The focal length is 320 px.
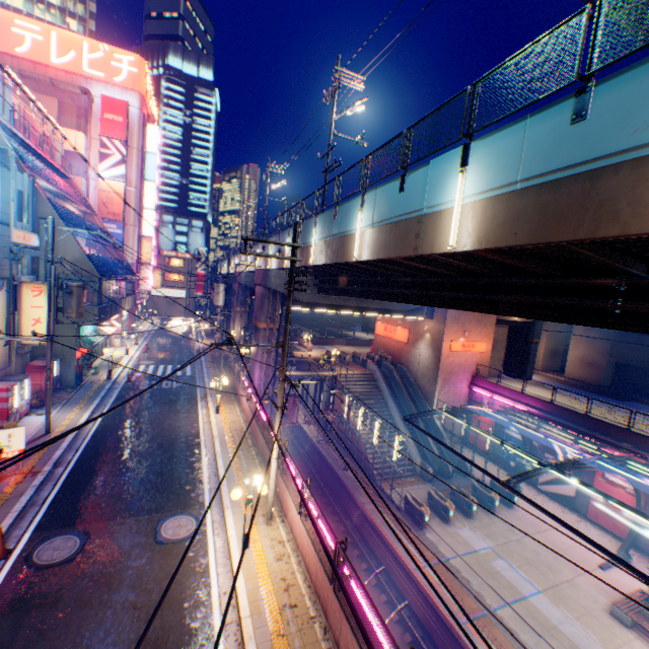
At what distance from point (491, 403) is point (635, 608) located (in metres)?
16.2

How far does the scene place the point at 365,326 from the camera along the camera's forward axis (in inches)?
2795

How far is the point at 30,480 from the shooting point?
12.0m

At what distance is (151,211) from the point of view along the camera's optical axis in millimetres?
41812

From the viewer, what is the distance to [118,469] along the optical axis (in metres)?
13.5

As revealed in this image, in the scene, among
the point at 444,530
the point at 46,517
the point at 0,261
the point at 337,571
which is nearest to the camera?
the point at 337,571

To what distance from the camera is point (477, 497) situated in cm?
2362

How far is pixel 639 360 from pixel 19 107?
209ft

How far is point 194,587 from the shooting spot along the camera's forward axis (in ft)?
28.6

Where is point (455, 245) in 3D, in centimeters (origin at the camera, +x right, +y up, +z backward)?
(318, 190, -786)

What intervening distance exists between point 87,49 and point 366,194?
1750 inches

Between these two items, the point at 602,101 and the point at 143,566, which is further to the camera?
the point at 143,566

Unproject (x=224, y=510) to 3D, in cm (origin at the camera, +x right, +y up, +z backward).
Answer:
(-356, -663, -1156)

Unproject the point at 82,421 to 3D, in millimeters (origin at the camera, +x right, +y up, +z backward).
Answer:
(-12600, -5045, -16906)

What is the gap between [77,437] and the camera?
15.6 m

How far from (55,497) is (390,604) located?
16.0 m

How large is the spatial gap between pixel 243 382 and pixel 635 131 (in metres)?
22.0

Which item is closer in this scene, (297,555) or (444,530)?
(297,555)

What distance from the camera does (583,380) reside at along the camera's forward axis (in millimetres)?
41844

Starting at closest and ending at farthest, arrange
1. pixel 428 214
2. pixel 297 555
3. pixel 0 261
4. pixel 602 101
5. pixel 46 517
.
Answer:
pixel 602 101 < pixel 428 214 < pixel 297 555 < pixel 46 517 < pixel 0 261

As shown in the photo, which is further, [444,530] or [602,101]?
[444,530]

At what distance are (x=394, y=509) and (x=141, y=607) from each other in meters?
17.5

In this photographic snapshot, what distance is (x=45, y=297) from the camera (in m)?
17.3
